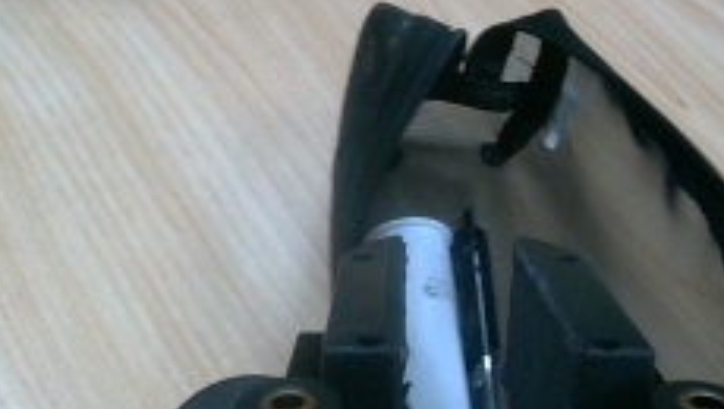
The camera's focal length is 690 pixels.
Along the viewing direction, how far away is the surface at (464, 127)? Around 9.7in.
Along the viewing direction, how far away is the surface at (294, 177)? Around 9.3in.
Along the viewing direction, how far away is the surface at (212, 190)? Around 9.0in.
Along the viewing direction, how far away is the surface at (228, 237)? Around 8.6in.
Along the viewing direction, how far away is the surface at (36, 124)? Around 9.2in.
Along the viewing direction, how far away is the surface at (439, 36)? Around 7.3in.
